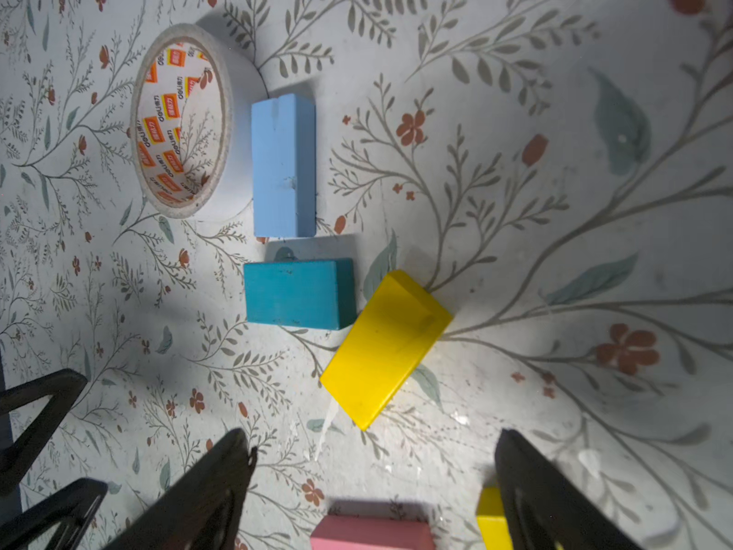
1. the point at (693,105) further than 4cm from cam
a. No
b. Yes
b. Yes
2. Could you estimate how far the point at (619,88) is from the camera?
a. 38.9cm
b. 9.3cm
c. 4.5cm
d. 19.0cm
b. 9.3cm
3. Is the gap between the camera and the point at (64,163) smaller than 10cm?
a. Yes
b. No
b. No
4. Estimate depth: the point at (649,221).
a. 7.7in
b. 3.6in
b. 3.6in
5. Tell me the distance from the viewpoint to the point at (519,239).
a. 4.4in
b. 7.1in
a. 4.4in
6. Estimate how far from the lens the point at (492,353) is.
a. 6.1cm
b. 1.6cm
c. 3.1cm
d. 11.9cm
d. 11.9cm
